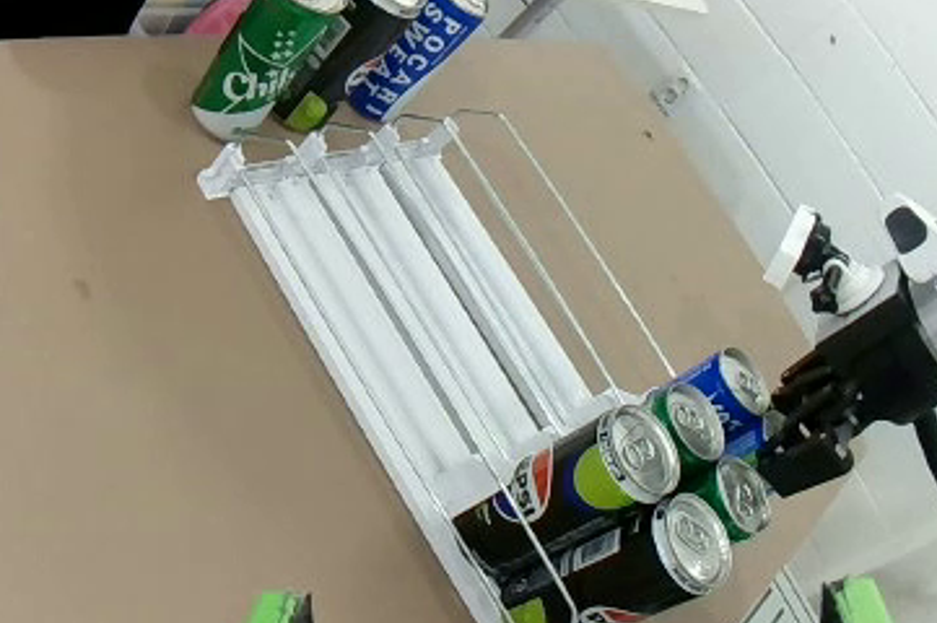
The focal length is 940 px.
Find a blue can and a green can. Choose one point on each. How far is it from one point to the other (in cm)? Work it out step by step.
Blue can: pixel (725, 380), depth ≈ 59.3 cm
Green can: pixel (730, 486), depth ≈ 53.0 cm
Offset across the image ≈ 6.1 cm
Depth offset = 59.3 - 53.0 = 6.3 cm
Total distance = √(offset across the image² + depth offset²) = √(6.1² + 6.3²) = 8.8 cm
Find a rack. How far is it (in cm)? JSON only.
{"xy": [437, 343], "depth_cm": 63.9}
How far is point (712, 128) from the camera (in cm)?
207.2
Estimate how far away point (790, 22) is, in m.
1.887
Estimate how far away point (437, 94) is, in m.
0.812
